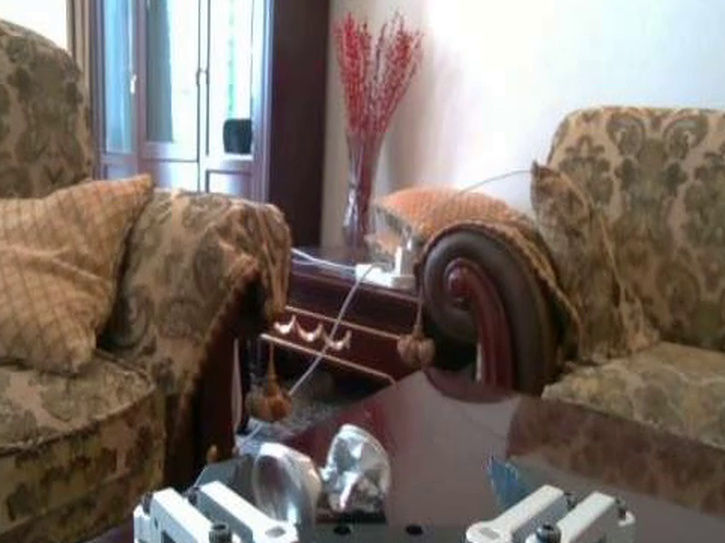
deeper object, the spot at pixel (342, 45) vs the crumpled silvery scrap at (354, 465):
The spot at pixel (342, 45).
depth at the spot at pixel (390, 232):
1.78 m.
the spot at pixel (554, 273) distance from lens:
1.16 m.
